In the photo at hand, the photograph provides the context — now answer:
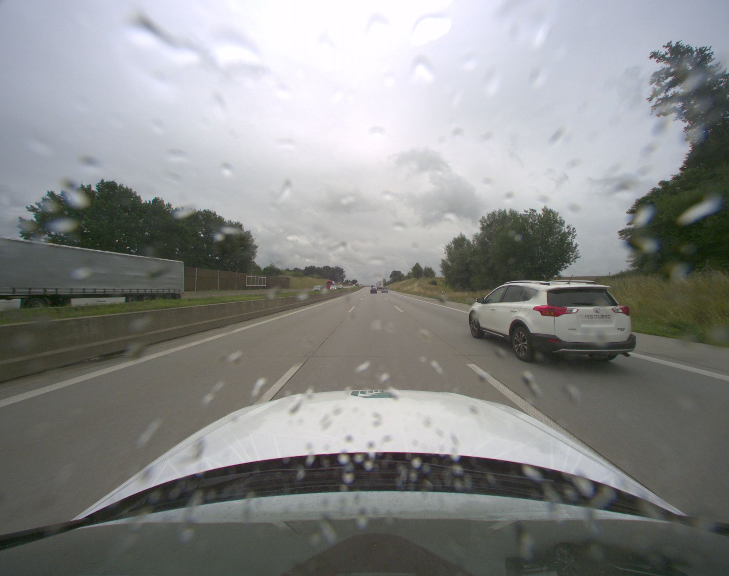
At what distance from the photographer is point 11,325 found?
194 inches

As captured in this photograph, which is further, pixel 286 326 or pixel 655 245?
pixel 655 245

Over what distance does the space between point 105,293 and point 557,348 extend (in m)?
25.3

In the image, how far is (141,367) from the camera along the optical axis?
5.43m

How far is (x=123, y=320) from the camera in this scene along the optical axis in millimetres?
7195

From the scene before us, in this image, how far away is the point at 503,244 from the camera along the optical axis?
36161 millimetres

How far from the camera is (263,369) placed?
5.21 meters

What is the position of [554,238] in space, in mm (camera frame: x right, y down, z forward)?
(22269, -5637, 32848)

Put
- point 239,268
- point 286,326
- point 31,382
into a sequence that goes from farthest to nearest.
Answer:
point 239,268, point 286,326, point 31,382

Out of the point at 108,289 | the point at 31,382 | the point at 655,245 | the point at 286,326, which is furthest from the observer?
the point at 655,245

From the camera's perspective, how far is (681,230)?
24.9m

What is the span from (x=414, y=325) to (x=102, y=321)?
9535mm

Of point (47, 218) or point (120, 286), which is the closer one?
point (120, 286)

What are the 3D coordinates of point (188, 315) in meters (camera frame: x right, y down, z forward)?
(-6.42, 1.03, 9.66)

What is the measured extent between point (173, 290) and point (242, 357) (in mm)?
24264

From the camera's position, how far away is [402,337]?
8.69 metres

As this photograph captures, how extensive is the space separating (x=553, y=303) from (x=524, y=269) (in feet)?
103

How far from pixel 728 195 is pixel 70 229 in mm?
65254

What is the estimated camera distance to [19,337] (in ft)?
16.7

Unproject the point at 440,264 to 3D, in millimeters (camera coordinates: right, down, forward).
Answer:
(14449, -4337, 55691)

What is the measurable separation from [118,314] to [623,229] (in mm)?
45691

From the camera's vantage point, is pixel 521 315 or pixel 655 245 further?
pixel 655 245

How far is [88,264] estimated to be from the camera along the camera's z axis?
17.5 metres
